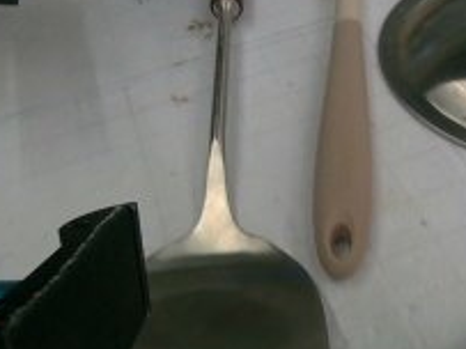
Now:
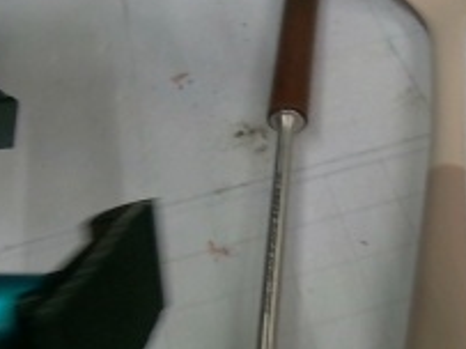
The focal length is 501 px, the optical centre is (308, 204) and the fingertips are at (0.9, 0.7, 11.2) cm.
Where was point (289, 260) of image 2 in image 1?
[233, 99]
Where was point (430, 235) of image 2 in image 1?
[335, 62]
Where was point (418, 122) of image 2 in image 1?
[330, 9]
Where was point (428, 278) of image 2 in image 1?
[333, 87]
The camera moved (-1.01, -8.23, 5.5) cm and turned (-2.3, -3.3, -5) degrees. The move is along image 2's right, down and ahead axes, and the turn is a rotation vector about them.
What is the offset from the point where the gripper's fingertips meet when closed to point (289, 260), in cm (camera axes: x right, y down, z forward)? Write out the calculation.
Match in image 1: (233, 99)
Lens distortion: small
With the camera's turn undone = (233, 99) rotated by (2.3, 3.3, 5) degrees = (272, 74)
Shift in y = 74 − 260 = -186 px
Pixels from centre = 74 − 204 = -130 px
Depth = (focal length × move down − pixels from centre × move ahead) / shift = (501 × (-8.23) − (-130) × 5.5) / (-186) = (-4123.23 − (-715)) / (-186) = -3408.23 / (-186) = 18.3 cm
Right of the camera = (x − centre x) × depth / focal length = (289 − 308) × 18.3 / 501 = -0.7 cm
Down from the camera = (y − centre y) × depth / focal length = (260 − 204) × 18.3 / 501 = 2.0 cm
Offset = (right, down, depth) − fingertips = (-0.7, 2.0, 18.3) − (0.9, 0.7, 11.2) = (-1.6, 1.3, 7.1) cm
Would closing now pinch that exact spot? no
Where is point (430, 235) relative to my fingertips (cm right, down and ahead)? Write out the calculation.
Match in image 1: (335, 62)
Lens distortion: small
With the camera's turn undone = (335, 62) rotated by (2.3, 3.3, 5) degrees = (378, 43)
Shift in y = 43 − 235 = -192 px
Pixels from centre = 43 − 204 = -161 px
Depth = (focal length × move down − pixels from centre × move ahead) / shift = (501 × (-8.23) − (-161) × 5.5) / (-192) = (-4123.23 − (-885.5)) / (-192) = -3237.73 / (-192) = 16.9 cm
Right of the camera = (x − centre x) × depth / focal length = (430 − 308) × 16.9 / 501 = 4.1 cm
Down from the camera = (y − centre y) × depth / focal length = (235 − 204) × 16.9 / 501 = 1.0 cm
Offset = (right, down, depth) − fingertips = (4.1, 1.0, 16.9) − (0.9, 0.7, 11.2) = (3.2, 0.3, 5.7) cm
Would closing now pinch that exact spot? no
